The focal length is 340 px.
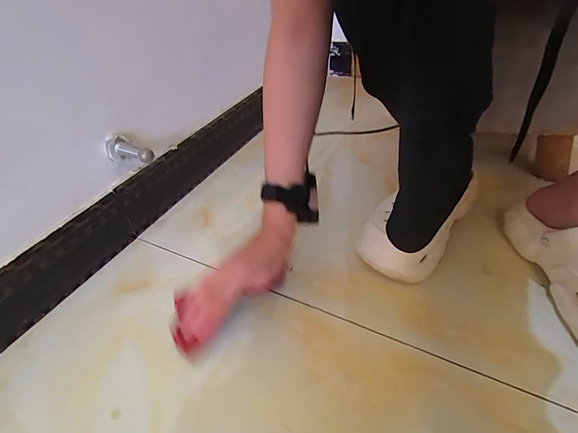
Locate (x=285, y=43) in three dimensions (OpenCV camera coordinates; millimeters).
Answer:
(-3, -172, 332)

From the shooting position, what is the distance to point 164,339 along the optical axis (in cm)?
41.0

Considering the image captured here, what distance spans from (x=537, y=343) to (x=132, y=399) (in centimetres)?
43.8

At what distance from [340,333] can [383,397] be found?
0.269ft

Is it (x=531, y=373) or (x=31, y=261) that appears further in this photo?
(x=31, y=261)

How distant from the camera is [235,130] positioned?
2.318ft

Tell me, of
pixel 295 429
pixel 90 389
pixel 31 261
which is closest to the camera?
pixel 295 429

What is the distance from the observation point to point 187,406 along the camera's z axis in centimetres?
34.9

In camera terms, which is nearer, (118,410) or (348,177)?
(118,410)

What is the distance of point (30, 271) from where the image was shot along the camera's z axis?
0.419 metres

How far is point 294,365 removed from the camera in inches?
14.73

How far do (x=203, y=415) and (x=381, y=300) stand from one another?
0.239 metres

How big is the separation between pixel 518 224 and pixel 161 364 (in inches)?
19.27

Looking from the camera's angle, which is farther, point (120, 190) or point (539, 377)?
point (120, 190)

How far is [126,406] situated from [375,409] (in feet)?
0.854

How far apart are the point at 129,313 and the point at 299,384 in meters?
0.246

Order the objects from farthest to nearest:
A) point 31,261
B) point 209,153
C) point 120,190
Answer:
point 209,153, point 120,190, point 31,261

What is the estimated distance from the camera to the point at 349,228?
2.139ft

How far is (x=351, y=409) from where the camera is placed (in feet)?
1.089

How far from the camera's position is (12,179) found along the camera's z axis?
0.371 metres

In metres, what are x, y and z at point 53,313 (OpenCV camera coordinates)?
(-0.320, 0.132, 0.455)

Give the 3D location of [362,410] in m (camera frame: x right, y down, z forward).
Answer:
(0.073, 0.191, 0.331)

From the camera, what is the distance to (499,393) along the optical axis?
0.334 meters
